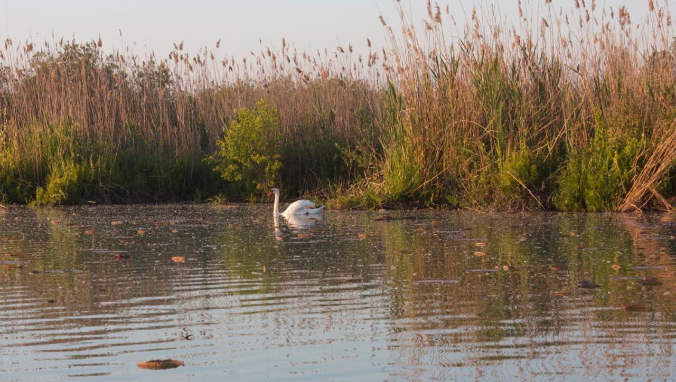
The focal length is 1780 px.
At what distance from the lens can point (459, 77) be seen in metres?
23.7

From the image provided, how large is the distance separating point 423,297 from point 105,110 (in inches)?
804

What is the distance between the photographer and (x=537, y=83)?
23.2 meters

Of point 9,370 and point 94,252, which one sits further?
point 94,252

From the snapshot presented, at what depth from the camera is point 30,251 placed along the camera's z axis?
15.0m

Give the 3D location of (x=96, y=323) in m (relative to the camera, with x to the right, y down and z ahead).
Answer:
(-1.19, 0.66, 8.80)

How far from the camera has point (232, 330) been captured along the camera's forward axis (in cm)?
838

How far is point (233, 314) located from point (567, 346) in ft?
7.64

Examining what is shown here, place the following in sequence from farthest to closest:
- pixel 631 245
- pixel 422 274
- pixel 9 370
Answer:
1. pixel 631 245
2. pixel 422 274
3. pixel 9 370

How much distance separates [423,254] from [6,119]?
53.6 feet

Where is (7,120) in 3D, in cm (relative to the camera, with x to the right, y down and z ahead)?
(-561, -120, 3017)

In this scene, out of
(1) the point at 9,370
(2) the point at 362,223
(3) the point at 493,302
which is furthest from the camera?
(2) the point at 362,223

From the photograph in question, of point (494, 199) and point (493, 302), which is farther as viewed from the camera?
point (494, 199)

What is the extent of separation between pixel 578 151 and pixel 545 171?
0.62 metres

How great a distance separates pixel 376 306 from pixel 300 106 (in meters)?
19.4

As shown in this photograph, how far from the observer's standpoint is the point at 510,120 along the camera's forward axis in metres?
22.8

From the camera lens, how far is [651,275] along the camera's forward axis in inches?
439

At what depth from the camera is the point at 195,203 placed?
1055 inches

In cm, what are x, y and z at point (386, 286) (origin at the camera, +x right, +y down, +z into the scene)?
(30, 58, 1076)

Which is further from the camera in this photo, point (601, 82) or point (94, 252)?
point (601, 82)

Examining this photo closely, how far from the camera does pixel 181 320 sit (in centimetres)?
887

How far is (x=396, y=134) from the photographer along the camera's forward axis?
2441cm

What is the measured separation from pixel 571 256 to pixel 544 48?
10.3 m
